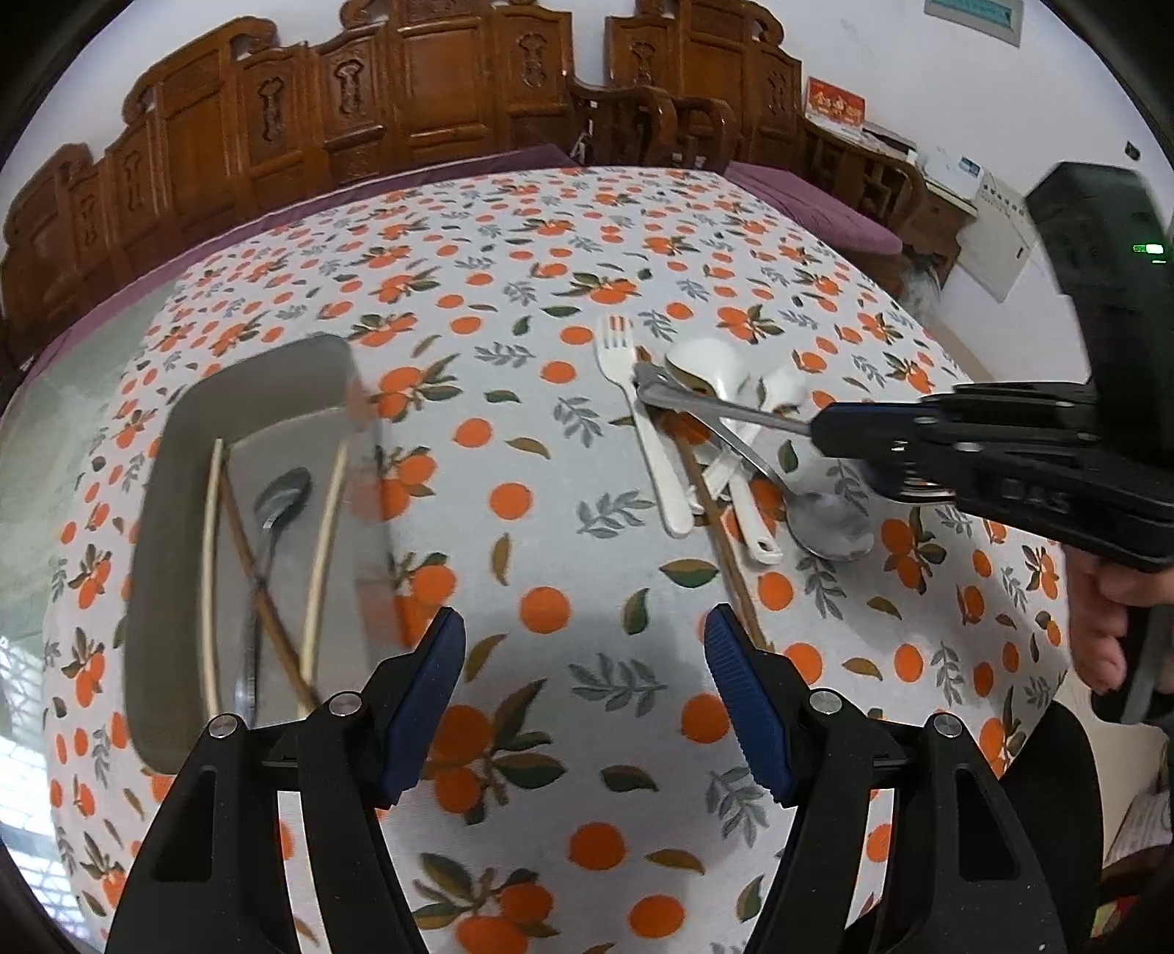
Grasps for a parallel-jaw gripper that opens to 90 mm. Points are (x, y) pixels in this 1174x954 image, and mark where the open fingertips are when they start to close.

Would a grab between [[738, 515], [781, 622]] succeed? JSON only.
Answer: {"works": false, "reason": "slips"}

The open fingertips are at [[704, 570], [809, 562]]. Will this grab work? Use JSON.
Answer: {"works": true}

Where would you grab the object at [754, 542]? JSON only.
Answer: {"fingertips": [[726, 541], [780, 540]]}

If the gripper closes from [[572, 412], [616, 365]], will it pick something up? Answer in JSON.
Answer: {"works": false, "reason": "misses"}

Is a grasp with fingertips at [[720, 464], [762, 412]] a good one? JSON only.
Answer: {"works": true}

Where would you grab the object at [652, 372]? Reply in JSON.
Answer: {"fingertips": [[678, 452], [718, 394]]}

